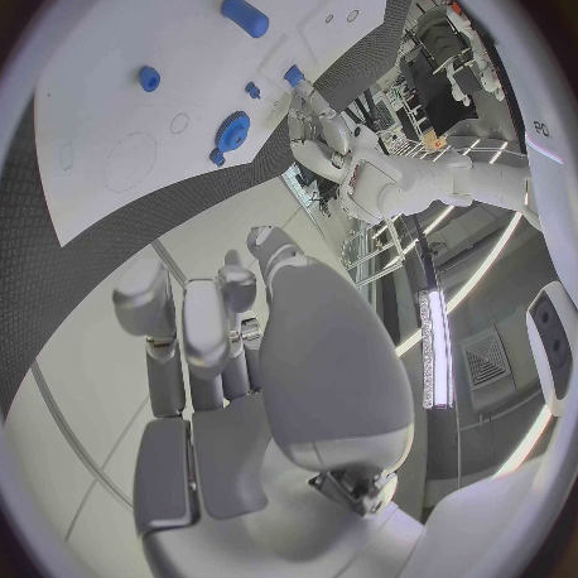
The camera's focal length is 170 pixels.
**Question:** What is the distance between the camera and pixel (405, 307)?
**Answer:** 2091mm

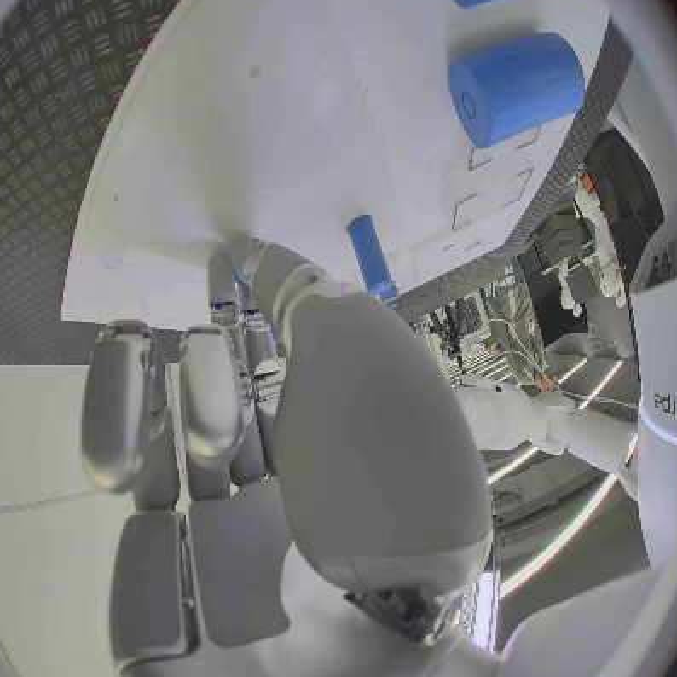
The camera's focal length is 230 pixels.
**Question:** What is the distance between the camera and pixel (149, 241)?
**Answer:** 95mm

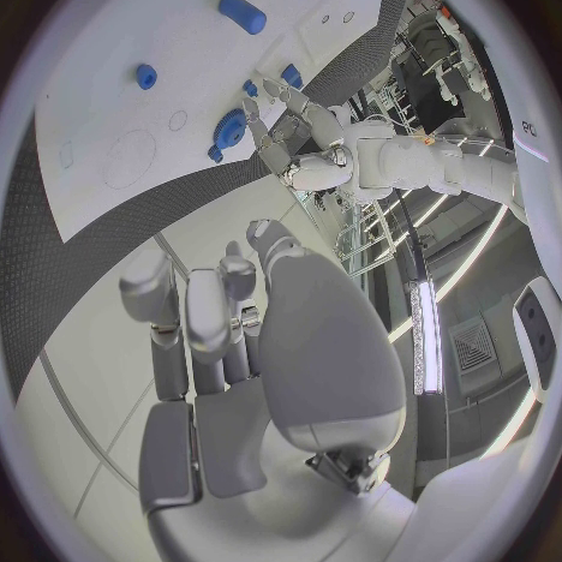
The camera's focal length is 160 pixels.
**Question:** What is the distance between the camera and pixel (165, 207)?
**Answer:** 242mm

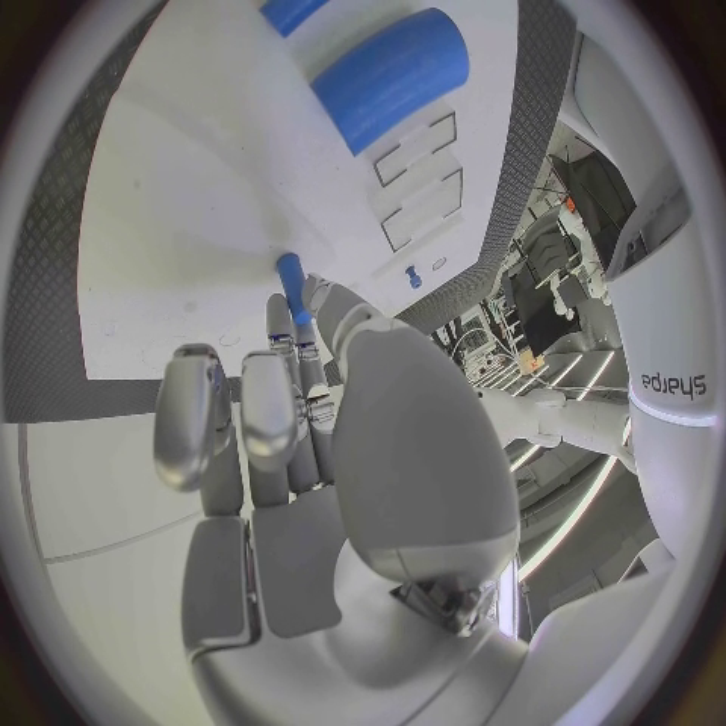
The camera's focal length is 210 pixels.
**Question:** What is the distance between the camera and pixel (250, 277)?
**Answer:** 140mm

